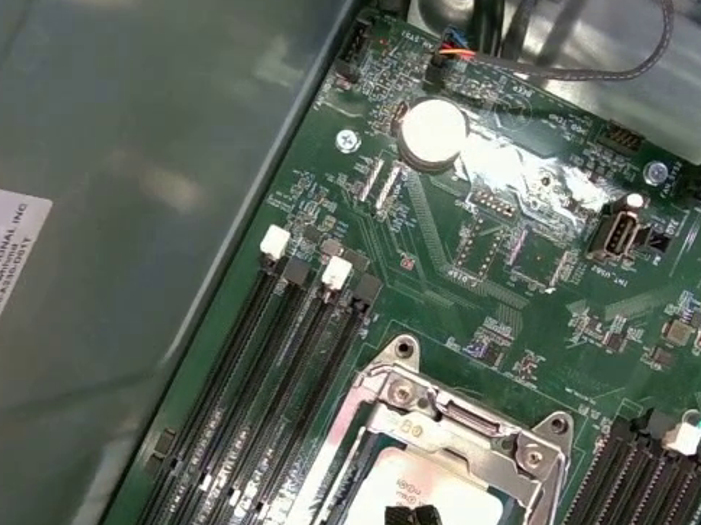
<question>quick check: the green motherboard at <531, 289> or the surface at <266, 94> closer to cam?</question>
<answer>the surface at <266, 94></answer>
